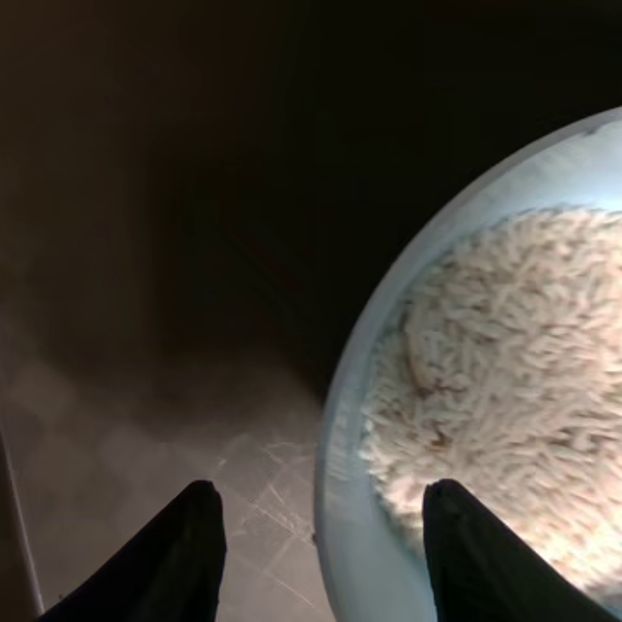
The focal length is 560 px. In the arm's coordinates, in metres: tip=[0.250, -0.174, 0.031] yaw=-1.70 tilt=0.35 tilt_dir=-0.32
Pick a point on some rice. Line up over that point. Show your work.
Rice: pixel (574, 380)
Spot straight below the gripper: (304, 437)
Gap right in the image ~ 0.060 m
Gap up in the image ~ 0.016 m
Image right, in the arm's axes = (cos(yaw), sin(yaw)) = (cos(-1.70), sin(-1.70)) = (-0.129, -0.992)
Image up, in the arm's axes = (-sin(yaw), cos(yaw)) = (0.992, -0.129)
Move = gap right * image right + gap up * image up = 0.060 * (-0.129, -0.992) + 0.016 * (0.992, -0.129) = (0.008, -0.062) m
Target = tip + move = (0.250, -0.174) + (0.008, -0.062) = (0.258, -0.236) m
Length of the move = sqrt(0.008**2 + (-0.062)**2) = 0.063 m
Lined up already (within 0.02 m)? 0.063 >= 0.02, so no
